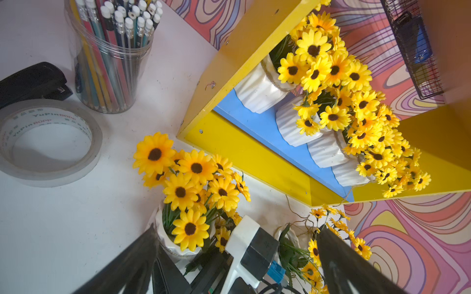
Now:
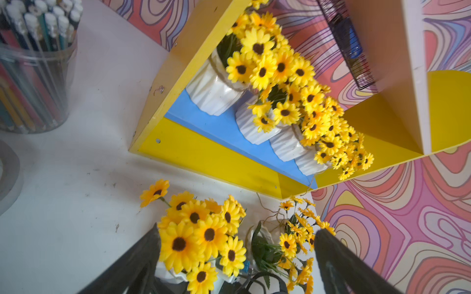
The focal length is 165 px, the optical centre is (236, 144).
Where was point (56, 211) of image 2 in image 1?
[120, 179]
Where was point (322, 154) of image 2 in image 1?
[366, 166]
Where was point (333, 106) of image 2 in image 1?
[386, 116]
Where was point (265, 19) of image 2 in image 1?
[323, 20]
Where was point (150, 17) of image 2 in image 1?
[203, 16]
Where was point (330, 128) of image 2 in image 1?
[380, 139]
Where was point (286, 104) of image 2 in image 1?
[336, 109]
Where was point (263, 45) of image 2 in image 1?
[319, 47]
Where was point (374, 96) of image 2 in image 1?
[440, 108]
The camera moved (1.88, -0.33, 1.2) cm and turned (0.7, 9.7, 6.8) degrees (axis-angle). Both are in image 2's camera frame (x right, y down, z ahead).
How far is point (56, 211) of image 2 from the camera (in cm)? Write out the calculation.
Same point in image 1: (120, 179)
Lens distortion: small
With the camera's turn undone = (120, 179) rotated by (-0.7, -9.7, -6.8) degrees = (78, 204)
Shift in x = 78 − 56 = 22 px
Pixels from centre = 78 − 236 = -158 px
Depth = (focal length × move right − pixels from centre × move ahead) / shift = (165 × 1.88 − (-158) × 1.2) / 22 = (310.2 − (-189.6)) / 22 = 499.8 / 22 = 22.7 cm
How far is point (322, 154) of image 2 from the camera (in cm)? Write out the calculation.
Same point in image 1: (366, 166)
Lens distortion: small
With the camera's turn undone = (366, 166) rotated by (-0.7, -9.7, -6.8) degrees = (327, 153)
Shift in x = 327 − 322 = 5 px, too small to triangulate
Depth by eye ≈ 36.3 cm
